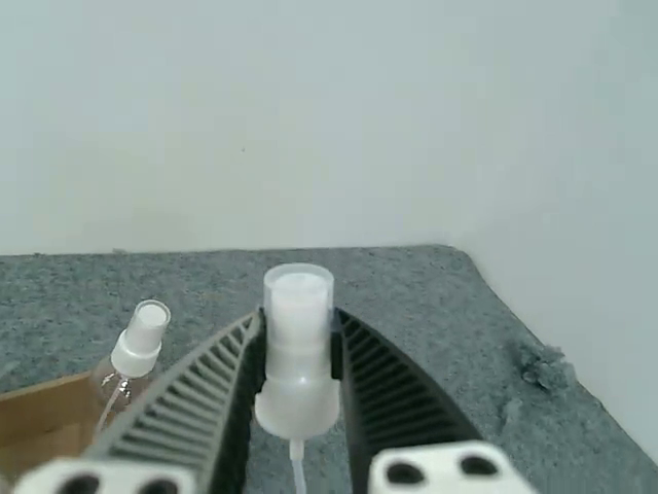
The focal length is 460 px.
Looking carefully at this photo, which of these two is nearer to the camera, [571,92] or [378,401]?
[378,401]

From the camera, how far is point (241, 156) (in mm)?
509

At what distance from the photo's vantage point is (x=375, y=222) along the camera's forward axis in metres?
0.669

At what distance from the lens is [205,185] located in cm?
51.5

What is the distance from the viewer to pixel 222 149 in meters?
0.494

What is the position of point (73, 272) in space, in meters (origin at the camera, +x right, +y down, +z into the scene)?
(-0.247, 0.021, 0.455)

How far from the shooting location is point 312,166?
55.3 cm

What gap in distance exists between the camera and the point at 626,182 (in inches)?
21.20

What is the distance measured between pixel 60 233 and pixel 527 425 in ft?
1.782

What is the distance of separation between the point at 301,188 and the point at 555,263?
1.191 ft

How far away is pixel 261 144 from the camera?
508mm

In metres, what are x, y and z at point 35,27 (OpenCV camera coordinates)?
(-0.224, -0.171, 0.355)

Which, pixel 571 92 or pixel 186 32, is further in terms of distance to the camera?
pixel 571 92

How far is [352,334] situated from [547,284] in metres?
0.613

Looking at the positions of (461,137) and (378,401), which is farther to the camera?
(461,137)

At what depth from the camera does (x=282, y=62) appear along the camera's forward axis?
451 mm

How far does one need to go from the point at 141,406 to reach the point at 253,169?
17.98 inches
